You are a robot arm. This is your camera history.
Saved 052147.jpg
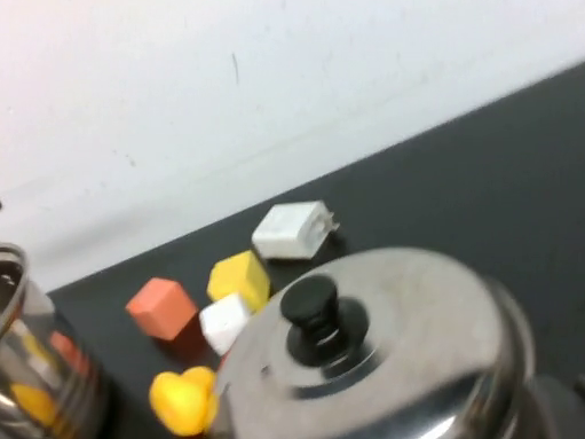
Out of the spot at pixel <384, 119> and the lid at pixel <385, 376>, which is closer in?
The lid at pixel <385, 376> is closer.

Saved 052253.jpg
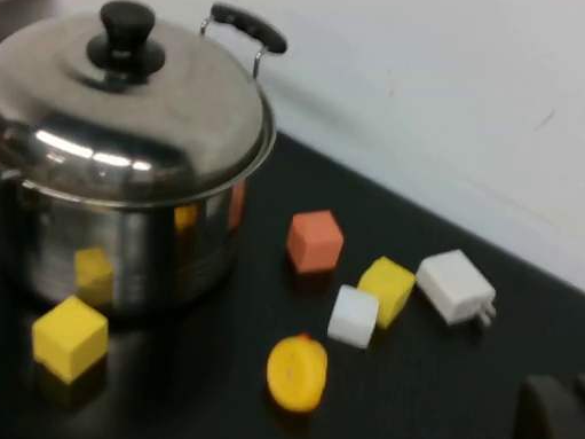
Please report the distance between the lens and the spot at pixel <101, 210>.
Approximately 439 mm.

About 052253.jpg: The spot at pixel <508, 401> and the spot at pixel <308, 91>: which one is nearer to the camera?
The spot at pixel <508, 401> is nearer.

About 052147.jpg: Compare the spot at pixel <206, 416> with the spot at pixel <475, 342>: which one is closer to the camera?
It's the spot at pixel <475, 342>.

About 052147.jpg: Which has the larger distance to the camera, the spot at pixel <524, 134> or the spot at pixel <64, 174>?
The spot at pixel <64, 174> is further away.

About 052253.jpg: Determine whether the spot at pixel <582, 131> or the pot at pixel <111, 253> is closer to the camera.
Pretty sure it's the pot at pixel <111, 253>.

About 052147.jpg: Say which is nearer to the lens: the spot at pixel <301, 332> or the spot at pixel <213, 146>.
The spot at pixel <301, 332> is closer to the camera.

